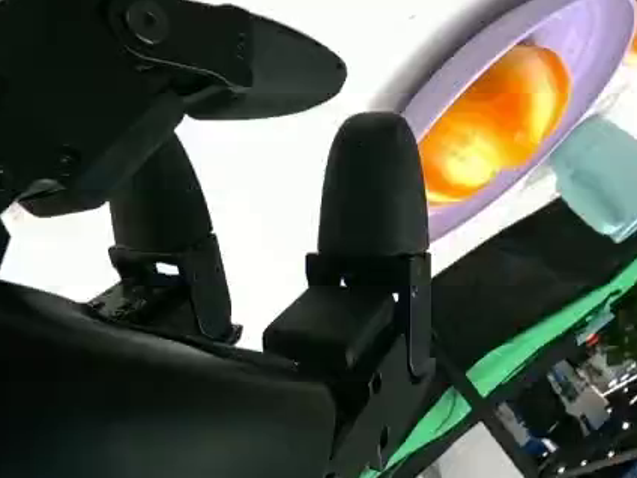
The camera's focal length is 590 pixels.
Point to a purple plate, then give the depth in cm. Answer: column 585, row 26, 33 cm
